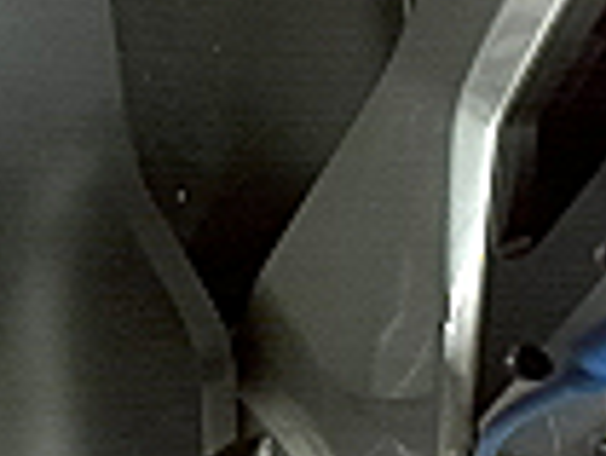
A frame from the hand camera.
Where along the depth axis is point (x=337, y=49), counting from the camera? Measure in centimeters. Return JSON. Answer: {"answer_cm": 25.7}
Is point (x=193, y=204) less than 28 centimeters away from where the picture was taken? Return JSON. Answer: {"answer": true}
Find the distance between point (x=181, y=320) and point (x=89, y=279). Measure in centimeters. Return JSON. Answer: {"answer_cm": 3.2}
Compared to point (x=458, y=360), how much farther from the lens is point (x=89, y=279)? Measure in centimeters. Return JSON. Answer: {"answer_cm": 3.4}
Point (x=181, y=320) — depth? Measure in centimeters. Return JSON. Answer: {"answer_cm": 13.7}
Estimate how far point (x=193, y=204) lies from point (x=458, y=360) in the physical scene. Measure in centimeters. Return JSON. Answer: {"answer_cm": 12.9}
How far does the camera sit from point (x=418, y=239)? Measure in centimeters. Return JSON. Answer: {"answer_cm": 12.0}
